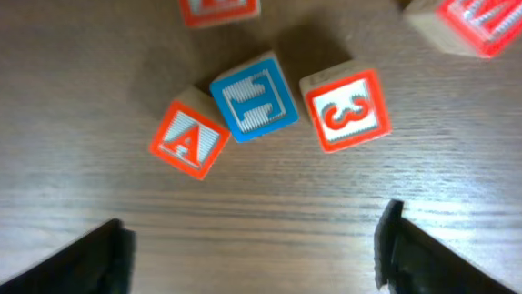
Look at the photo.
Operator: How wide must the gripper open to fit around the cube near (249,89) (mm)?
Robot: 31 mm.
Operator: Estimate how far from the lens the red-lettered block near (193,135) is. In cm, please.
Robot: 13.7 cm.
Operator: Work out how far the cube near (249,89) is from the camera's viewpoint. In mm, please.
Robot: 128 mm.
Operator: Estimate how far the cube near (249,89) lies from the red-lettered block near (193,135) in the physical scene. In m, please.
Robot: 0.034 m.
